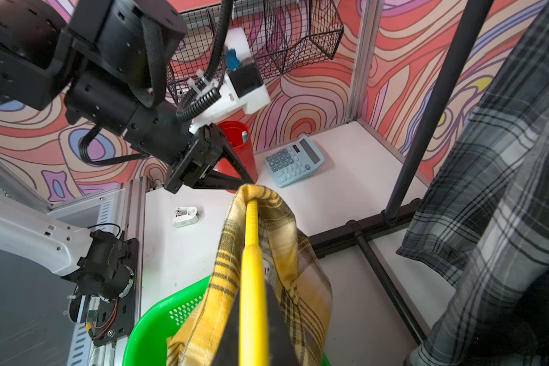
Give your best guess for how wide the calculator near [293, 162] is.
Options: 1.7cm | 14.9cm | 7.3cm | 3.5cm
14.9cm

